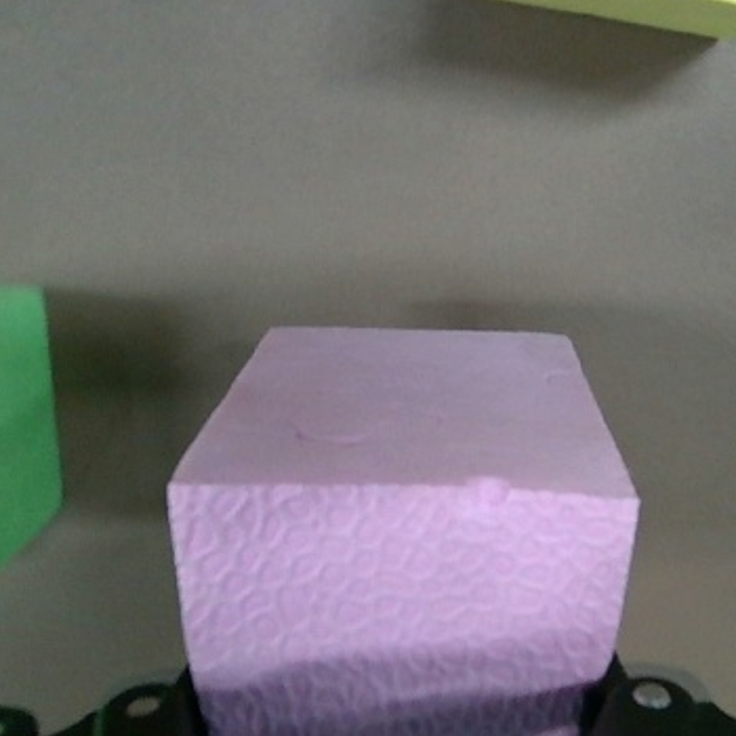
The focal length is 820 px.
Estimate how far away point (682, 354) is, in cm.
20.5
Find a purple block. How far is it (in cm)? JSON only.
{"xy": [404, 507], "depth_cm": 10.1}
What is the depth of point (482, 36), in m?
0.181
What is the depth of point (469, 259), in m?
0.196
